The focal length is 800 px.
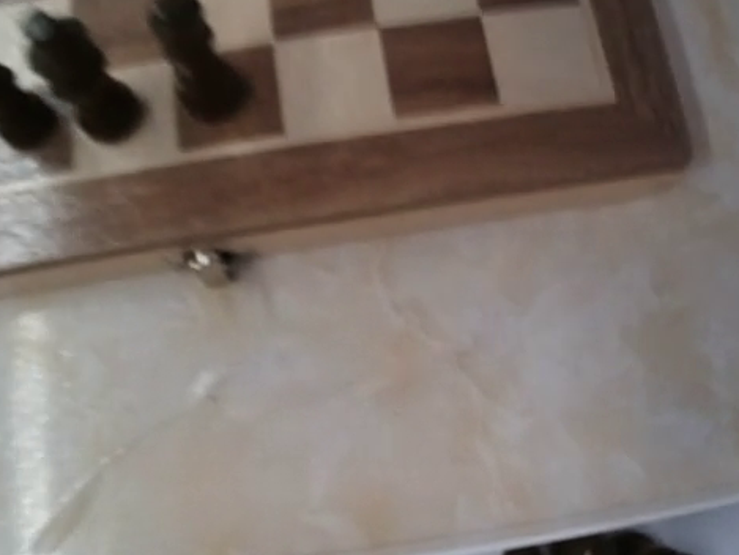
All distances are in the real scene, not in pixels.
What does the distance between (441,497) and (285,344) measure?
0.063m

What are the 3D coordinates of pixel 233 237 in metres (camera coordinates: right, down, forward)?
(-0.037, -0.011, 0.219)

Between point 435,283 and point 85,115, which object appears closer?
point 85,115

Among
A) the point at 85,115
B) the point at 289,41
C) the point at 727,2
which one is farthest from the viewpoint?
the point at 727,2

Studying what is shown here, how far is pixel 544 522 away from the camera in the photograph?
0.728 ft

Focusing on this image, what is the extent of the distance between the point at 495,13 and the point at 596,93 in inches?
1.50

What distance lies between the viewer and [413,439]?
22.8 centimetres

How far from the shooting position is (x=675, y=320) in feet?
0.767

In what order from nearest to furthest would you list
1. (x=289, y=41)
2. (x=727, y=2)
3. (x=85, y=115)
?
(x=85, y=115) → (x=289, y=41) → (x=727, y=2)

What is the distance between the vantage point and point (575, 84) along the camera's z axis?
0.736ft

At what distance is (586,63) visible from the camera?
8.88 inches

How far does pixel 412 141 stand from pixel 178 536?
0.131 meters

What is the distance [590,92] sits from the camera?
224mm

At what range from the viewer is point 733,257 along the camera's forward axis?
0.238 m

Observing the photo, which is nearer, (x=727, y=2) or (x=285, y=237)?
(x=285, y=237)

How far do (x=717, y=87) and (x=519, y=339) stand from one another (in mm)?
110

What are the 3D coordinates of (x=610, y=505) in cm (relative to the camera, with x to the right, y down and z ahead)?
(7.0, 6.6, 22.2)

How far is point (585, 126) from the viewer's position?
221 millimetres

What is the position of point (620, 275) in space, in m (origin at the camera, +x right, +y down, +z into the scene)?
(0.076, -0.001, 0.237)

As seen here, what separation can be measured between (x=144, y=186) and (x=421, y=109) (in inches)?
3.17

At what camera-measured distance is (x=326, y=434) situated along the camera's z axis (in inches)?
9.00

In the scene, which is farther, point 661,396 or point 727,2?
point 727,2

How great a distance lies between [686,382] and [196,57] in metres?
0.167
